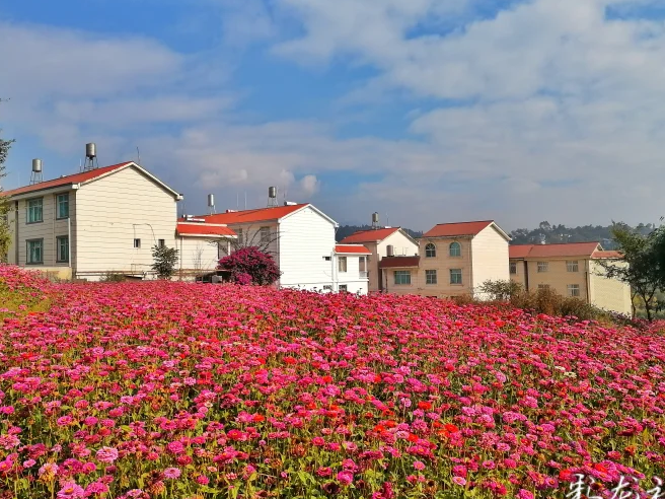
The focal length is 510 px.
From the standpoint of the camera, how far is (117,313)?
240 inches

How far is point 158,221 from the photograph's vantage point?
85.7 ft

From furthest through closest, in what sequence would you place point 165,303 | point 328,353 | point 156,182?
point 156,182, point 165,303, point 328,353

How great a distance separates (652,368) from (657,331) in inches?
260

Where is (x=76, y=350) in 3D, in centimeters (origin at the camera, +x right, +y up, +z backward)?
(-234, -92, -466)

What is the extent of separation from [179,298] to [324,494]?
596 centimetres

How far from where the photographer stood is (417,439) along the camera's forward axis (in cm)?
302

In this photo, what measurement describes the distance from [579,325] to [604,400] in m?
3.62

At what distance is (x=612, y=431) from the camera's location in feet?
13.0

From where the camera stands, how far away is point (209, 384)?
156 inches

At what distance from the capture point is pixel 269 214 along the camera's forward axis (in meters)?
33.5

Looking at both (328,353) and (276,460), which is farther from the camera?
(328,353)

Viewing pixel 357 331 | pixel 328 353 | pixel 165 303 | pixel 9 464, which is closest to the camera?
pixel 9 464

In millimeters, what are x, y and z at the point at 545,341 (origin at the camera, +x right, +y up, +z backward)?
(2590, -1115, -6289)

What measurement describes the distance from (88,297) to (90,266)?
16.6 meters

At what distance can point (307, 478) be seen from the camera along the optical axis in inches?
106

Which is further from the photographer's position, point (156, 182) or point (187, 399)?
point (156, 182)

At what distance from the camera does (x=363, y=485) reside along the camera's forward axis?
2.70 meters

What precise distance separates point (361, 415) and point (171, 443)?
4.77ft

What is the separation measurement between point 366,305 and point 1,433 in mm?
5168

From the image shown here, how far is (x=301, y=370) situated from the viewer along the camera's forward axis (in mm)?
4480

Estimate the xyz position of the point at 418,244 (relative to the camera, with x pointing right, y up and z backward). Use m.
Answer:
(7.39, 0.39, -44.44)

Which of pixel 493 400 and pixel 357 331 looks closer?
pixel 493 400
